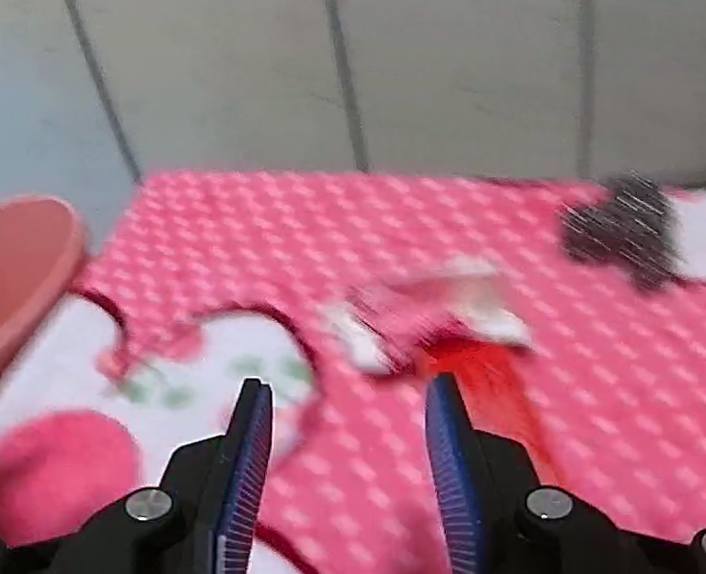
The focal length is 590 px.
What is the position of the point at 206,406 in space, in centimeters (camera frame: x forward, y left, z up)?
(29.6, 7.5, -6.2)

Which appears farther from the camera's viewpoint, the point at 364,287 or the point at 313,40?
the point at 313,40

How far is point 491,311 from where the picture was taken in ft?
0.904

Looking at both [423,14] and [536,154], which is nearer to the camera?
[423,14]

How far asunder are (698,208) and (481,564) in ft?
1.069

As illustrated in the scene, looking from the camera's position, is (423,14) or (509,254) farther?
(423,14)

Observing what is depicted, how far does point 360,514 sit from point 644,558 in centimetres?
18.4

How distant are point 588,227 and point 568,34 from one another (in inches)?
26.56

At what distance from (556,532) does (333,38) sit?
34.06 inches

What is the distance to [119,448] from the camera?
0.283 metres

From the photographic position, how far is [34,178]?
98.3 cm

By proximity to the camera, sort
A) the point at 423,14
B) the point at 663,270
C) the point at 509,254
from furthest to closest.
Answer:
the point at 423,14, the point at 509,254, the point at 663,270

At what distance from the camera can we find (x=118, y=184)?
3.281 ft

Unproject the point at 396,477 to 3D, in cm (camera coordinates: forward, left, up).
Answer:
(25.2, -1.9, -8.4)

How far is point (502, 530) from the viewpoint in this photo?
0.079 m

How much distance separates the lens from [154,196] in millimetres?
433

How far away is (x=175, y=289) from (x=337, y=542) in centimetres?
19.8

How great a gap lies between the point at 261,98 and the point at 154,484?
2.458 feet

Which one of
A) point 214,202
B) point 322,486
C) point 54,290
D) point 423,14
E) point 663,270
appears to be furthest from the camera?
point 423,14

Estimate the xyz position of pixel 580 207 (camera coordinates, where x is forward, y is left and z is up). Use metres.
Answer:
(0.305, -0.125, 0.042)

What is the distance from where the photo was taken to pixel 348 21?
2.678 feet

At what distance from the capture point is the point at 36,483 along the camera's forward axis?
0.270m

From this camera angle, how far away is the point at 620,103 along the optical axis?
911 mm
